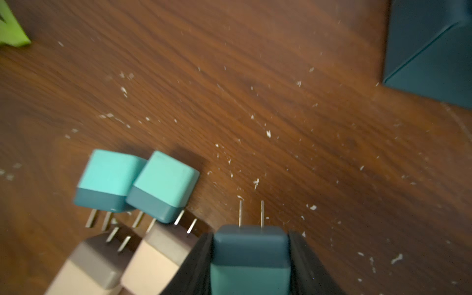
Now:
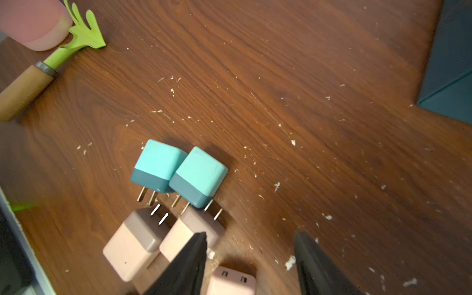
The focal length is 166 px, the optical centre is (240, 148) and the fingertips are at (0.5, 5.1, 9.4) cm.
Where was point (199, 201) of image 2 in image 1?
[167, 214]
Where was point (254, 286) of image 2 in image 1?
out of view
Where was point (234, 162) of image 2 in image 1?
[205, 164]
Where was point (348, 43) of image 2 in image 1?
[312, 27]
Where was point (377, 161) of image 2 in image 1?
[353, 143]
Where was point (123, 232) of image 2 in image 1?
[69, 271]
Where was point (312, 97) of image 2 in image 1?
[282, 84]
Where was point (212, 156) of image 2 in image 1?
[179, 159]
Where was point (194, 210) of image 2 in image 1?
[161, 226]
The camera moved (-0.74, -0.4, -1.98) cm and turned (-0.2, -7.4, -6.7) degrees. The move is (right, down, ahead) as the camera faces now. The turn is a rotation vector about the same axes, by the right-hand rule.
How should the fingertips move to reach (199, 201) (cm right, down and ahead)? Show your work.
Same point in image 1: (167, 214)
Lens distortion: small
Corrected for the turn = (167, 214) rotated by (0.2, 7.4, 6.7) degrees = (185, 203)
Shift in x = 185 - 199 = -14 px
Pixels from centre = 185 - 240 = -55 px
Depth = (focal length * move right - pixels from centre * move ahead) / shift = (166 * (-0.74) - (-55) * (-1.98)) / (-14) = (-122.84 - 108.9) / (-14) = -231.74 / (-14) = 16.6 cm
Right of the camera ~ -4.1 cm
Down from the camera ~ 5.0 cm
From the fingertips = (right, down, depth) - fingertips = (-4.1, 5.0, 16.6) - (0.5, 5.1, 9.4) = (-4.6, -0.1, 7.2) cm
Between the fingers? no
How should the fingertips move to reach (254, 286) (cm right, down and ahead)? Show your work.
Same point in image 1: out of view, so can't triangulate
Depth by eye ~ 14.7 cm
Right of the camera ~ 1.2 cm
Down from the camera ~ 11.4 cm
From the fingertips = (right, down, depth) - fingertips = (1.2, 11.4, 14.7) - (0.5, 5.1, 9.4) = (0.7, 6.3, 5.3) cm
Between the fingers? no
